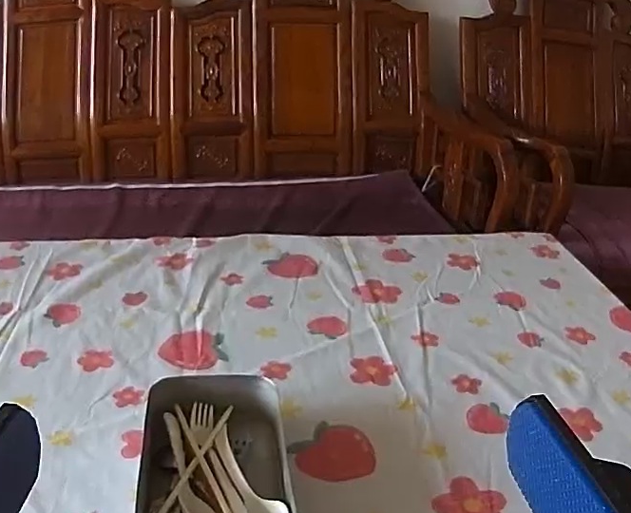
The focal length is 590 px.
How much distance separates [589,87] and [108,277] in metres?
1.486

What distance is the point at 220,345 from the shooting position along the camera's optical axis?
26.77 inches

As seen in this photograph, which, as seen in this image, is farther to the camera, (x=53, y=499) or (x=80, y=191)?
(x=80, y=191)

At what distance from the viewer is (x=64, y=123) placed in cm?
145.1

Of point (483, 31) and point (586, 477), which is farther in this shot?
point (483, 31)

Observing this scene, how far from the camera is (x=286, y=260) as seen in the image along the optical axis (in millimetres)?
884

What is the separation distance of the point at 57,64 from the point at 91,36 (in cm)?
12.2

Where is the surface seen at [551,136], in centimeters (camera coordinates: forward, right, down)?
(161.2, 70.4, -35.0)

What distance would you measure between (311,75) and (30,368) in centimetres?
113.0

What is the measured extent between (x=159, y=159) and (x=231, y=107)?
0.777 feet

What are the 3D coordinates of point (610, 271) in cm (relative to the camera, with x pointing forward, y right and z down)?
(112.4, 62.4, 3.4)

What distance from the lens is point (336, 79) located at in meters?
1.514

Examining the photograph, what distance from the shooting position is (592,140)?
1.627m

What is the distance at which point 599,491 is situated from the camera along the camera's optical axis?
0.082 meters

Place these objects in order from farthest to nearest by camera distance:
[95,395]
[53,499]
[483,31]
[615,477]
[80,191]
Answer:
[483,31]
[80,191]
[95,395]
[53,499]
[615,477]

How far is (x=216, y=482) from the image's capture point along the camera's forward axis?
0.463 meters

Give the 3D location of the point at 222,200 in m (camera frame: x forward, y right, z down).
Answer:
(1.376, -0.220, -0.132)

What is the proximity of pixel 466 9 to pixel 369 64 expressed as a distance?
355 millimetres

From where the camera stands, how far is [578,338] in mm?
722

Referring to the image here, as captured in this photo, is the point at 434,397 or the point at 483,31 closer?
the point at 434,397

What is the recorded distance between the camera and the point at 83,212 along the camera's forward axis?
4.234ft

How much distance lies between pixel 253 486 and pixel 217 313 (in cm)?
29.2

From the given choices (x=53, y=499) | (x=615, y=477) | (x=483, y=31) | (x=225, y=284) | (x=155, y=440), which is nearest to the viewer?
(x=615, y=477)
